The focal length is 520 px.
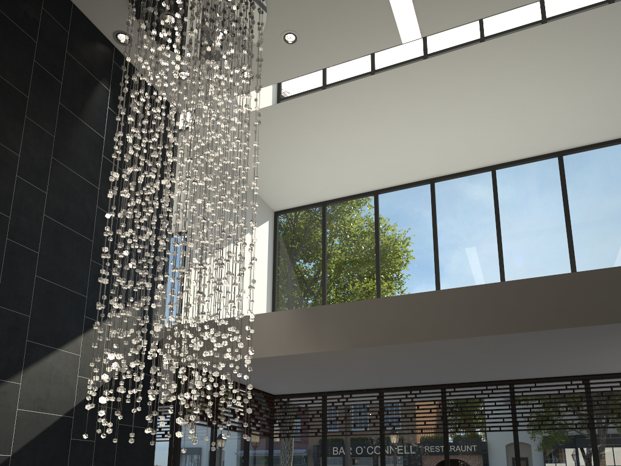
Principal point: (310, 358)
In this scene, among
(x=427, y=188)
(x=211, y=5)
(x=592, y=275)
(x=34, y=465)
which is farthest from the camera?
(x=427, y=188)

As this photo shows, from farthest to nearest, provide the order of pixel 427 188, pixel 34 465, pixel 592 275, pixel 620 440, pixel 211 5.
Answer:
pixel 427 188, pixel 620 440, pixel 211 5, pixel 592 275, pixel 34 465

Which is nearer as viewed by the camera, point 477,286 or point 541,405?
point 477,286

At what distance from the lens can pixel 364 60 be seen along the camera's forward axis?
18.6 ft

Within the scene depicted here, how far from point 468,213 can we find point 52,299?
18.5ft

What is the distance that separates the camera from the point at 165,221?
381 centimetres

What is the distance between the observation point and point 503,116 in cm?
651

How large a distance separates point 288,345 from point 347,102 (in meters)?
3.11

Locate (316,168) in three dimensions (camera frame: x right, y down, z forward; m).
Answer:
(0.08, -2.76, 7.61)

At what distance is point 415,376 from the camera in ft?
21.5

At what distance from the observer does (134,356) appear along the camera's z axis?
212 inches

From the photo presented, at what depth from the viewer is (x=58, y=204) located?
4.63 meters

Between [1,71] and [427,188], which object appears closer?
[1,71]

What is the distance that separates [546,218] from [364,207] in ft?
8.69

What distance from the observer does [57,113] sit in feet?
15.5

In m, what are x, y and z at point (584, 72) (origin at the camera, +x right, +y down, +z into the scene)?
(3.04, -3.17, 5.80)

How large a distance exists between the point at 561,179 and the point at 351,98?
3.11 m

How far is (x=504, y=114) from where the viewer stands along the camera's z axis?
646 centimetres

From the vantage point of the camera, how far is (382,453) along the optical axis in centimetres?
721

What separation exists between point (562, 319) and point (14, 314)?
454 cm

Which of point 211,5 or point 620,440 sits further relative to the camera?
point 620,440

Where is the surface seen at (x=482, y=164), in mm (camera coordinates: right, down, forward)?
(2460, -2774, 7484)

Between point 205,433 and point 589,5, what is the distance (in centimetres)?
600
